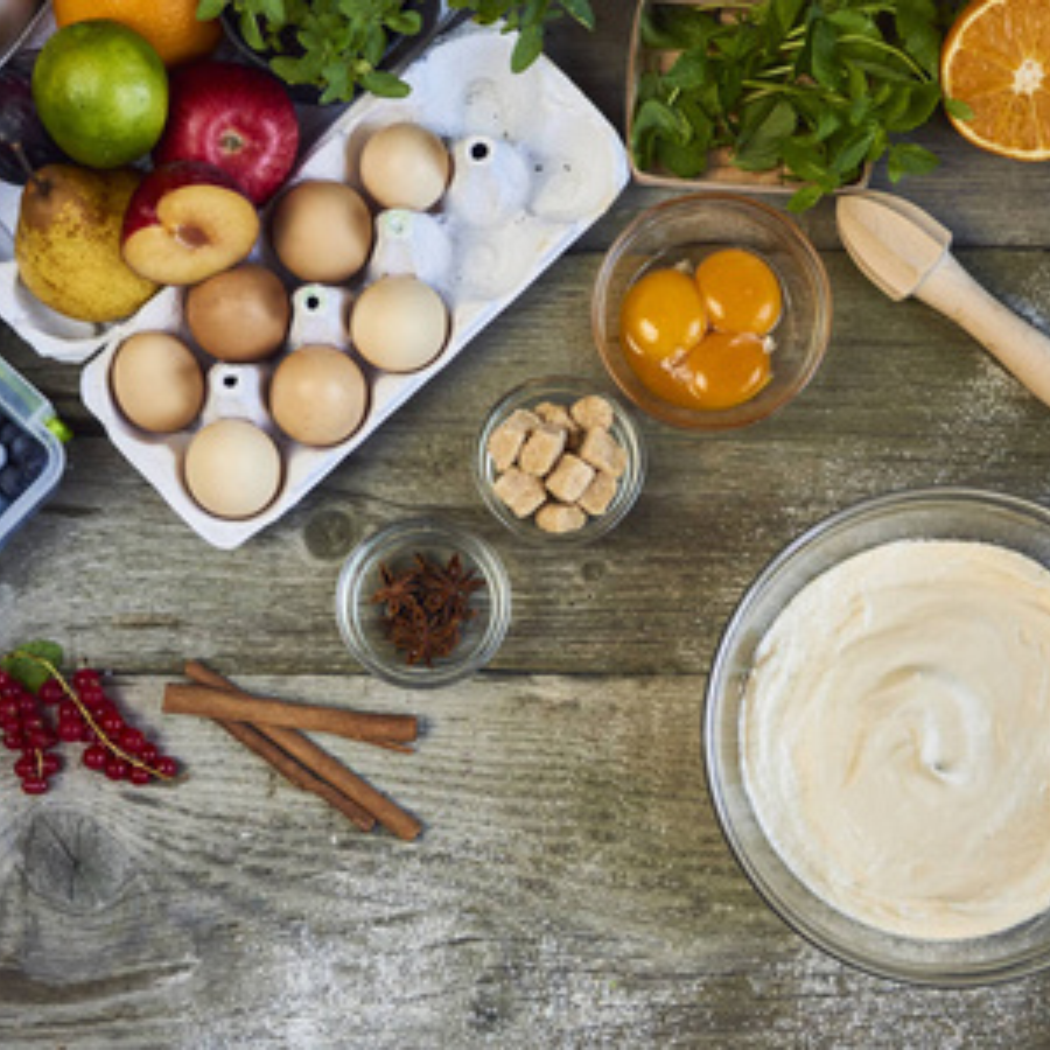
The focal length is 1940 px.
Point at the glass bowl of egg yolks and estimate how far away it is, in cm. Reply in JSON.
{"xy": [712, 313], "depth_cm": 85.0}
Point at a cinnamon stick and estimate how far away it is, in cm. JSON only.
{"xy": [288, 712], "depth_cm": 85.4}
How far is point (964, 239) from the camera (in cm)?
86.6
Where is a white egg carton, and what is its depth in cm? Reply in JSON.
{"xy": [446, 246], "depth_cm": 83.6}
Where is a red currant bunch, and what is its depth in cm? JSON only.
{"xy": [61, 726], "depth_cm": 85.1}
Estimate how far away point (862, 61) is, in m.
0.802
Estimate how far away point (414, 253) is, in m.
0.818
